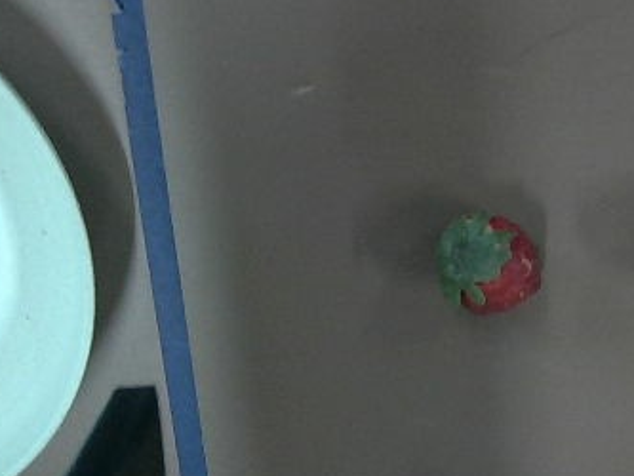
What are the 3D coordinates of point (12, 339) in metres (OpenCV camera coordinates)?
(-0.100, 0.033, 0.298)

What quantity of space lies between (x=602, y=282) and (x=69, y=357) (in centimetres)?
17.6

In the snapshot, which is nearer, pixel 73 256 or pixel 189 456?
pixel 73 256

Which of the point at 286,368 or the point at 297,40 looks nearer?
the point at 297,40

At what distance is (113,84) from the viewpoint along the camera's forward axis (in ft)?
0.896

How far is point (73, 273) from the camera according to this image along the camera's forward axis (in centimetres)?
28.1

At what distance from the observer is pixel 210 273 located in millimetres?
298

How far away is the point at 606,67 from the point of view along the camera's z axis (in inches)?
10.54

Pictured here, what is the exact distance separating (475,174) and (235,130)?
77 millimetres

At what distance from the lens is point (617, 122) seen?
10.80 inches

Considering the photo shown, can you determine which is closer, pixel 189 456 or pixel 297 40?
pixel 297 40

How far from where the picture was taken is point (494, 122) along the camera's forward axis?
0.275 m

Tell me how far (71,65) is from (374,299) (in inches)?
4.82

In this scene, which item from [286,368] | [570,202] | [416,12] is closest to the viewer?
[416,12]

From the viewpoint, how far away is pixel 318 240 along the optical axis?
0.960 feet

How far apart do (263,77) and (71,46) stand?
0.191 feet

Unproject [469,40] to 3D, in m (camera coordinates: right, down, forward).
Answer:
(0.046, -0.060, 0.266)

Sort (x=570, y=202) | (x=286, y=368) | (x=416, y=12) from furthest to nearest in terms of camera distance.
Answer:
(x=286, y=368), (x=570, y=202), (x=416, y=12)

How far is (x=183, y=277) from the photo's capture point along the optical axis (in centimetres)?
29.8

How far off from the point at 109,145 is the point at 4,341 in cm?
7.6

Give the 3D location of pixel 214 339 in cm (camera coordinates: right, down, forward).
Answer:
(-3.5, 3.5, 30.8)

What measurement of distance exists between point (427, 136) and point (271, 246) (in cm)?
6.3

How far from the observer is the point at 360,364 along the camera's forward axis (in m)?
0.311
